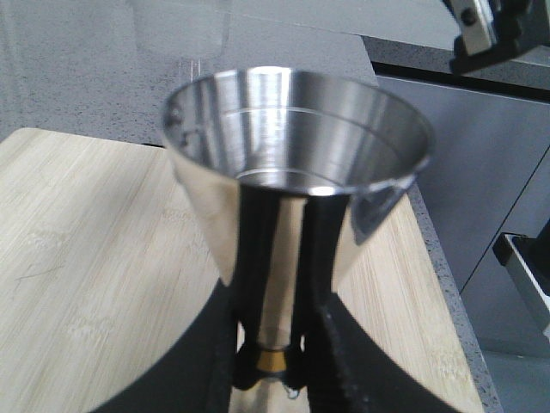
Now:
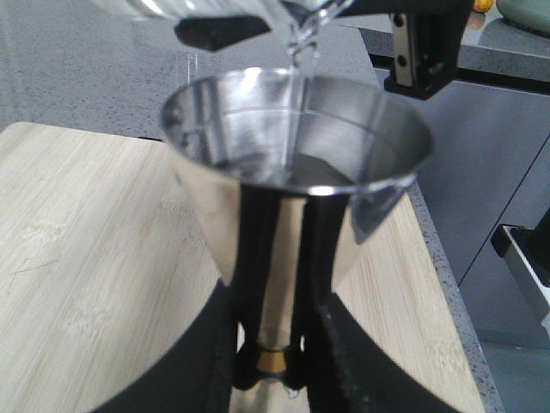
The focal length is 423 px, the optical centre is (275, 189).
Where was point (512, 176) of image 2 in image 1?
[514, 184]
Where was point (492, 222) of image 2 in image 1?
[494, 230]
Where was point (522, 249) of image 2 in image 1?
[523, 258]
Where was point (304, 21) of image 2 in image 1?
moved
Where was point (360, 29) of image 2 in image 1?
[362, 37]
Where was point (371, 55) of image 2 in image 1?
[373, 62]
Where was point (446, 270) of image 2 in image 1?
[448, 279]
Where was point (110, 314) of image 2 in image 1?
[114, 320]
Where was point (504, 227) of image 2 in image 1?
[506, 235]
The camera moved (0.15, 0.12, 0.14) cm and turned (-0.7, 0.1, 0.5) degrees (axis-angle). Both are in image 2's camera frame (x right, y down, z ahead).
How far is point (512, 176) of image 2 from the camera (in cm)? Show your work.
Same point in image 1: (514, 184)
Lens distortion: small
Without the rotation = (514, 184) rotated by (0.7, -0.1, -0.5) degrees = (513, 177)
Shift in x = 513 - 512 = 1 px, too small to triangulate
Depth ~ 83.9 cm
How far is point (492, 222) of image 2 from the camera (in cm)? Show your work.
Same point in image 1: (494, 230)
Lens distortion: small
Without the rotation = (494, 230) rotated by (0.7, -0.1, -0.5) degrees = (493, 223)
Shift in x = 493 - 492 = 1 px, too small to triangulate
Depth ~ 90.9 cm
